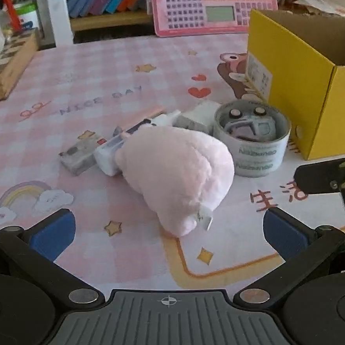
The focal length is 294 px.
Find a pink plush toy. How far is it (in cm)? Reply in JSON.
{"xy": [177, 175], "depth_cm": 21.2}
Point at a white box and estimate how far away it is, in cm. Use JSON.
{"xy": [200, 116], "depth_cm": 33.5}
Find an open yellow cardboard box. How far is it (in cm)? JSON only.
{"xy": [337, 89], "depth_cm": 24.6}
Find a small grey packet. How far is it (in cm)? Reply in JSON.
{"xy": [77, 157], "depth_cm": 30.4}
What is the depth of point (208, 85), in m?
0.446
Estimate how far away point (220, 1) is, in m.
0.628
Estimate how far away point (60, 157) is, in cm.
30.5
